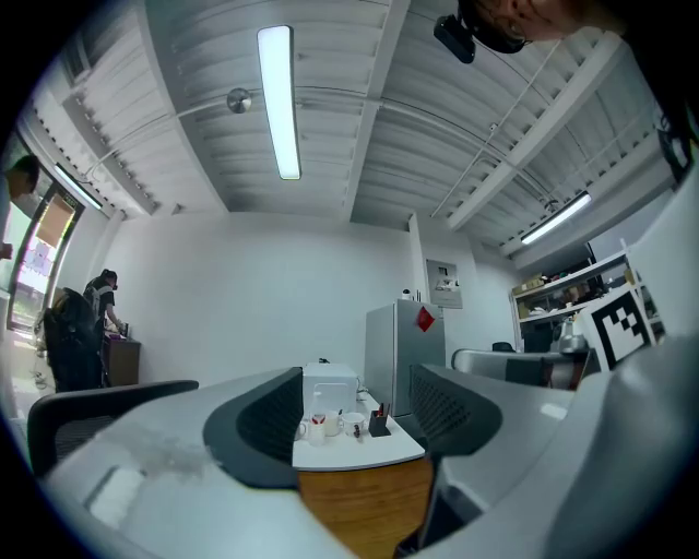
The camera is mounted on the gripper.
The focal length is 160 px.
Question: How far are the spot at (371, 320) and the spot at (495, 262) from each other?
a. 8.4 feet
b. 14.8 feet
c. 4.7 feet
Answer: a

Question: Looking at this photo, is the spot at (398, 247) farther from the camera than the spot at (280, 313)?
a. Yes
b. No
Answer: a

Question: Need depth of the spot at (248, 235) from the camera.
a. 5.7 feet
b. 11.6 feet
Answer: a

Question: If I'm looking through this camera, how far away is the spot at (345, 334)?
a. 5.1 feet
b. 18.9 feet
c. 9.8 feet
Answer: a

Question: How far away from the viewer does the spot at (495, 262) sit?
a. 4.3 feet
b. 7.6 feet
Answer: b

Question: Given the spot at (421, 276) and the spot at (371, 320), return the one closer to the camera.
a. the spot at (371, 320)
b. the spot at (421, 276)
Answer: a

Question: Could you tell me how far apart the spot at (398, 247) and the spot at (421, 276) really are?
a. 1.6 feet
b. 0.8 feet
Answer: a

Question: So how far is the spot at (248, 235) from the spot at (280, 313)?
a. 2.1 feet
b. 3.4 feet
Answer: b

